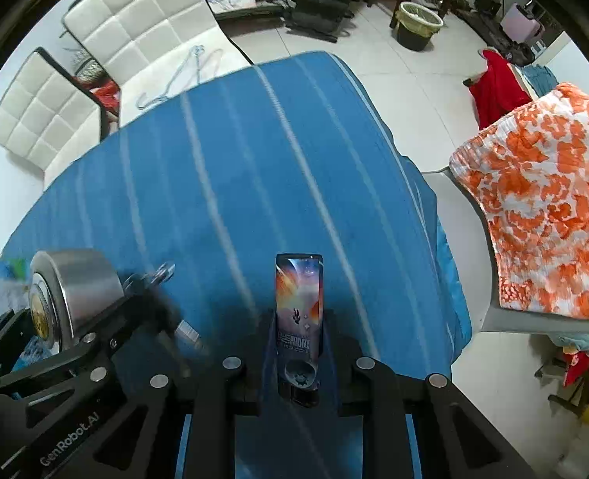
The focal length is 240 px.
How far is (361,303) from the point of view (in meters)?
0.15

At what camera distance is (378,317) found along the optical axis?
0.478 ft

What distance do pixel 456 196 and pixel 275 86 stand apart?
46.0cm

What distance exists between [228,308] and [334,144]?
13.3 cm

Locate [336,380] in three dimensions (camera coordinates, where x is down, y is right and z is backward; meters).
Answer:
(0.044, 0.013, -0.066)

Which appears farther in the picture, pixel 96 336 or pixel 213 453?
pixel 96 336

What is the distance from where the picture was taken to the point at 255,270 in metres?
0.15

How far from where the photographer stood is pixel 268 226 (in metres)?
0.15

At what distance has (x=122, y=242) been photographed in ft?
0.52

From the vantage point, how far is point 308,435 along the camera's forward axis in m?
0.14

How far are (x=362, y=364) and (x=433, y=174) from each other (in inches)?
19.94

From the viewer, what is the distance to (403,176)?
15.5 cm

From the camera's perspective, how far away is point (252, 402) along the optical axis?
59mm

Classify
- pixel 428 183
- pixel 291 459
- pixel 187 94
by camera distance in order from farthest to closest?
pixel 428 183 > pixel 187 94 > pixel 291 459

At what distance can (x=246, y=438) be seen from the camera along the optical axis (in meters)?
0.14

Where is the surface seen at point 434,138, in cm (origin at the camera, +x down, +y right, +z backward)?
(-46.7, 62.7, -88.9)

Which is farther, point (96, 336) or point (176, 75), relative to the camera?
point (176, 75)

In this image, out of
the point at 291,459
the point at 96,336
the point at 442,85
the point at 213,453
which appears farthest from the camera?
the point at 442,85

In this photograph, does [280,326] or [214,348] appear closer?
[280,326]

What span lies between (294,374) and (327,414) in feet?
0.29

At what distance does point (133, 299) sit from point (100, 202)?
127 millimetres

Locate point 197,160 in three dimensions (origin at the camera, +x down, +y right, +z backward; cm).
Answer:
(-5.9, -7.2, -16.2)

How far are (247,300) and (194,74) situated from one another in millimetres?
662
